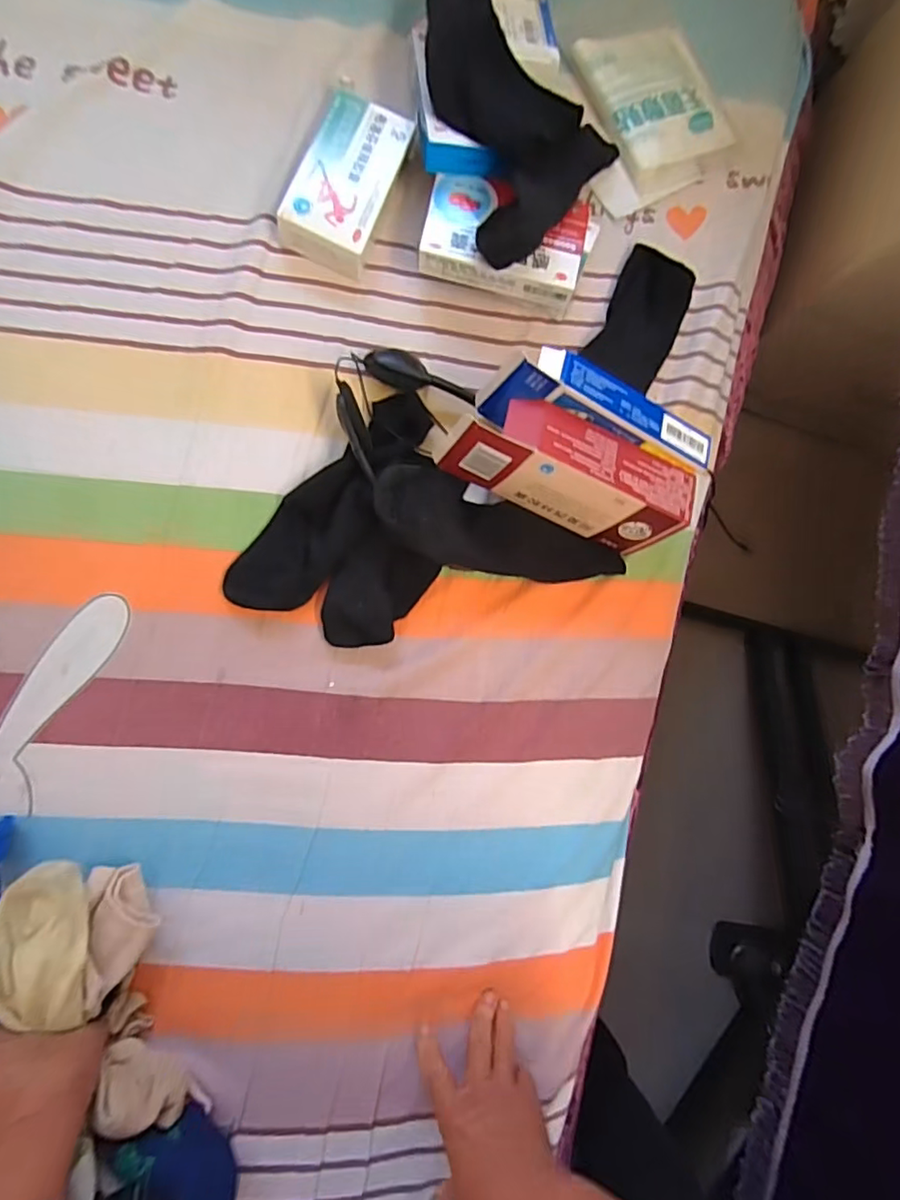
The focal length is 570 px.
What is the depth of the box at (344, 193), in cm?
48.2
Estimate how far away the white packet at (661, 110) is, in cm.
53.7
